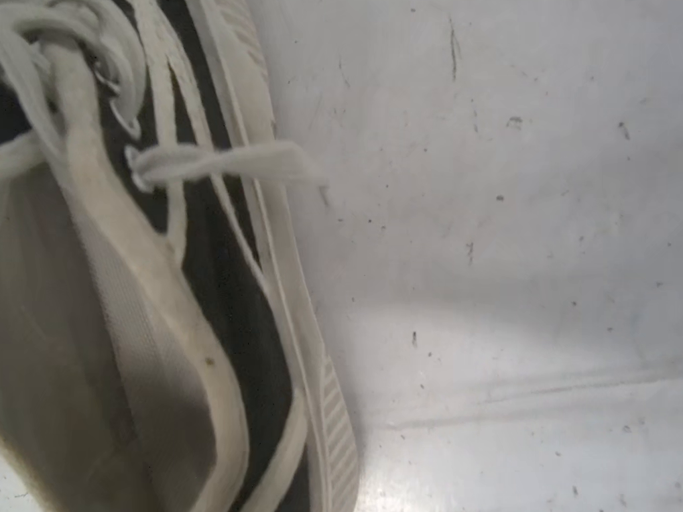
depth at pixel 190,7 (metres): 0.131
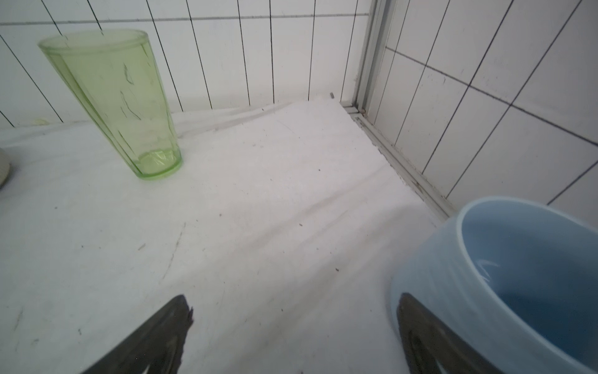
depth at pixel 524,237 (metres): 0.140
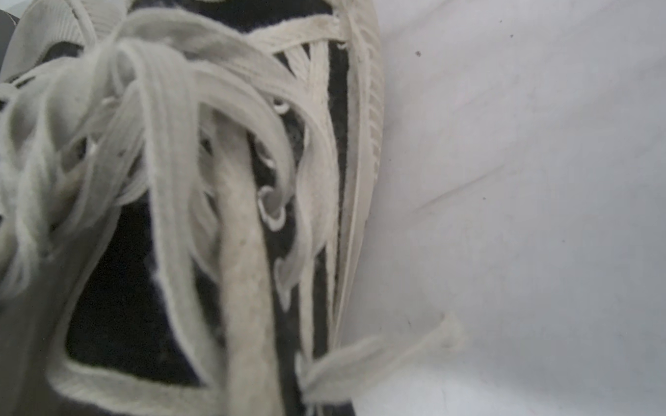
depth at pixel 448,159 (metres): 0.127
